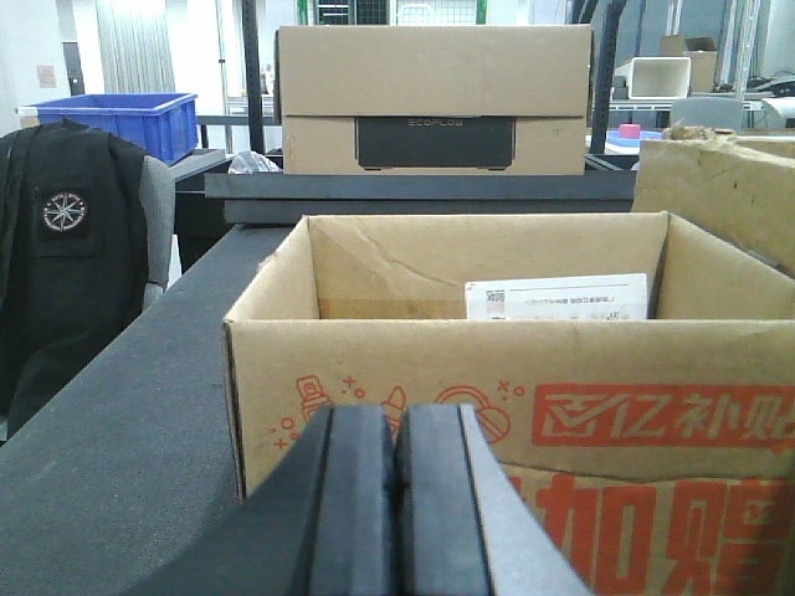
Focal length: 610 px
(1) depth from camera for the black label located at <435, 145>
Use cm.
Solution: 96.4 cm.
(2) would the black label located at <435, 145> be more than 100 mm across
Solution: No.
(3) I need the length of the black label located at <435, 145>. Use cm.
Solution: 25.0 cm.
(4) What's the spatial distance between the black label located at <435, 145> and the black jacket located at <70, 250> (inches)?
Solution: 26.9 in.
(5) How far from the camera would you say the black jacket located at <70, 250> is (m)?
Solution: 1.116 m.
